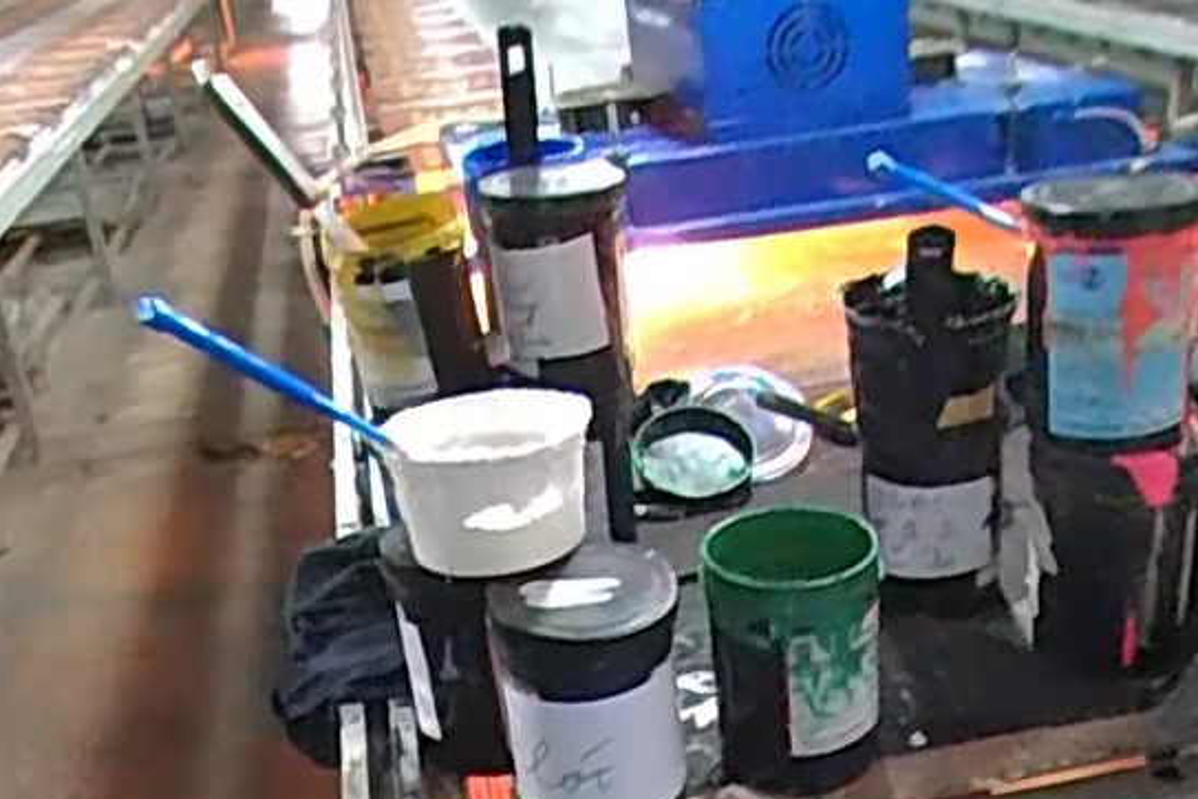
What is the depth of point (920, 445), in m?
0.93
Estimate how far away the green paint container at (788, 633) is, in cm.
87.2
